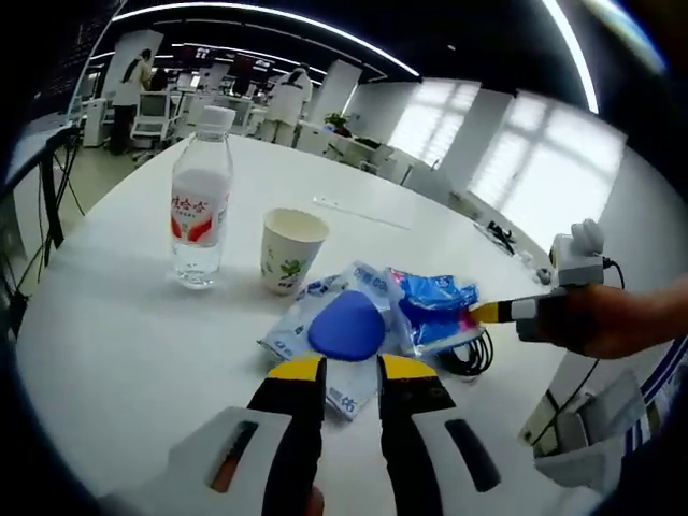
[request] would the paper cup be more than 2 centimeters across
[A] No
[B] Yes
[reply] B
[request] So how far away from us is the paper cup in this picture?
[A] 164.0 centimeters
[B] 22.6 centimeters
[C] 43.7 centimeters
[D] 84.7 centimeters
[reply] B
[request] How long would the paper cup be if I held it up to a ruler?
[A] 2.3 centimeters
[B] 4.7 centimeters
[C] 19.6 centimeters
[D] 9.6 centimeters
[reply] D
